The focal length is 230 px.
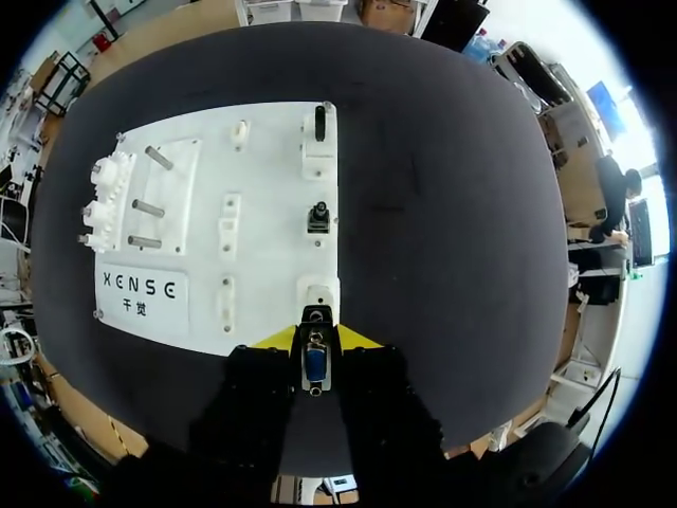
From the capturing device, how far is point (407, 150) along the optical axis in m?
0.212

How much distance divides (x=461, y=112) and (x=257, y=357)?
347 mm

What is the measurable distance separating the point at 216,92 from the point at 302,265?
235 millimetres

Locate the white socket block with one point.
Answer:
(314, 293)

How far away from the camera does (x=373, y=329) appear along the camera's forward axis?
19.4cm

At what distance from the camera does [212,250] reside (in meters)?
0.181

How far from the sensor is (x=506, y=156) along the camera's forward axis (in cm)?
22.8

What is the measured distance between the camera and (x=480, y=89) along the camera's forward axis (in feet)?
0.781

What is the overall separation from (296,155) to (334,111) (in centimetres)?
6.4

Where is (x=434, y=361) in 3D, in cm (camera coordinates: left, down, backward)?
(-11.5, 12.2, -19.6)

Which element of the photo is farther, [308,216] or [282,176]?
[282,176]

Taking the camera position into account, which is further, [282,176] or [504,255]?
[504,255]

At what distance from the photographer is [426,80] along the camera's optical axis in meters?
0.226

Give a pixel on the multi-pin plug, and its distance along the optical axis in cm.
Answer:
(314, 364), 8.7 cm

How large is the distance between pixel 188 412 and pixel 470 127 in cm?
50.2

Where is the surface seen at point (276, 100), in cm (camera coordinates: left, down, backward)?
(5.5, -16.3, -20.6)

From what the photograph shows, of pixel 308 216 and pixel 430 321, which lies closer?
pixel 308 216

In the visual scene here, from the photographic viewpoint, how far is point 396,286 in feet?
0.654

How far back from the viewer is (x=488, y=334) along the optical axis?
0.204m
